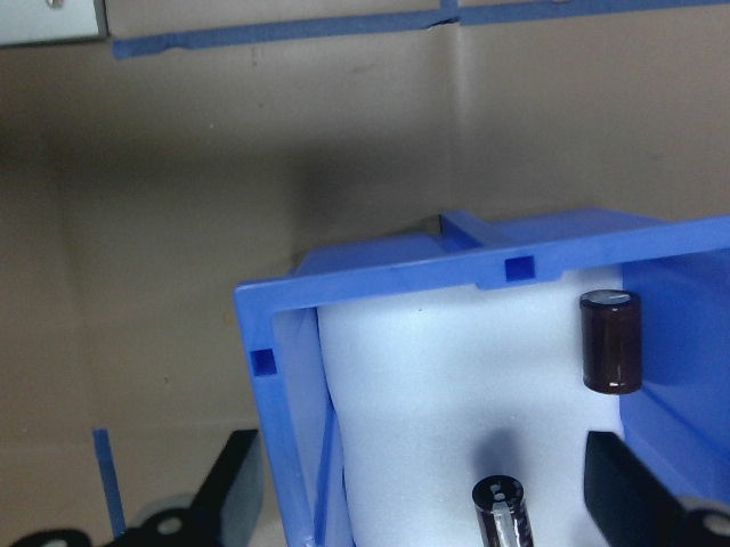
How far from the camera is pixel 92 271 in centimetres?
31.9

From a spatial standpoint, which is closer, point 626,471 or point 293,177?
point 626,471

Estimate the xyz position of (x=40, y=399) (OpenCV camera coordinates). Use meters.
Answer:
(-0.209, 0.080, 0.335)

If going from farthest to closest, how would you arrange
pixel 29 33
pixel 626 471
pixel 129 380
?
pixel 129 380 > pixel 29 33 > pixel 626 471

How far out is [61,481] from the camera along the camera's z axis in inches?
13.65

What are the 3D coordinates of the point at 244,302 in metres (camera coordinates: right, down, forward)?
(-0.043, 0.010, 0.182)

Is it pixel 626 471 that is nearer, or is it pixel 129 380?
pixel 626 471

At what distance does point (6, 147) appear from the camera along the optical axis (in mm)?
303

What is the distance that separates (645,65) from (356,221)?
0.618 feet

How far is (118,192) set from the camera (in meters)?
0.309

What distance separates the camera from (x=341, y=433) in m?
0.323

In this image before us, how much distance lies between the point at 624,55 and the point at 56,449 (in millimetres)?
425

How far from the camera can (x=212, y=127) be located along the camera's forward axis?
0.304m

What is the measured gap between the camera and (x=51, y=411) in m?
0.337

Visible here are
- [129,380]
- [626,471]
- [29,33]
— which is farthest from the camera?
[129,380]

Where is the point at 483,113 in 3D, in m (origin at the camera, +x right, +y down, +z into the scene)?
(0.066, -0.093, 0.305)

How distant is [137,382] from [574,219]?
285mm

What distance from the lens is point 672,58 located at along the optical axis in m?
0.301

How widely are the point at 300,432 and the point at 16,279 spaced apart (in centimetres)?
22.6

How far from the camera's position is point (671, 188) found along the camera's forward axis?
317 millimetres

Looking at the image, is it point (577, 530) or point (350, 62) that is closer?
point (350, 62)

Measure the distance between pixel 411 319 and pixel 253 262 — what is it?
0.333ft

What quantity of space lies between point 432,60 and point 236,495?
256 millimetres
